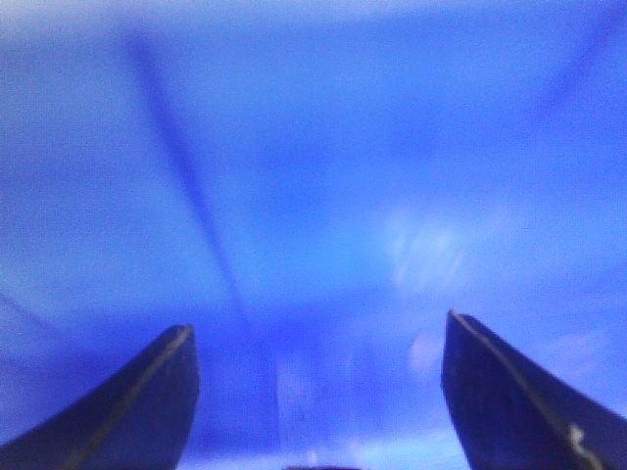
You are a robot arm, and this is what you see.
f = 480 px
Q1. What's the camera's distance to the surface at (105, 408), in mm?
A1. 78 millimetres

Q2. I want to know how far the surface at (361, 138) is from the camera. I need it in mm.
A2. 106 millimetres

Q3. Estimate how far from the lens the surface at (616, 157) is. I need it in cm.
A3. 12.5 centimetres

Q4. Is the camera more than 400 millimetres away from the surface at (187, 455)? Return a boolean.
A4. false

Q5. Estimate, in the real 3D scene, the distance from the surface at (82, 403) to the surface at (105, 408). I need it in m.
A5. 0.005 metres

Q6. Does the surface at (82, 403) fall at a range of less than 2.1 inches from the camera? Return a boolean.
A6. false

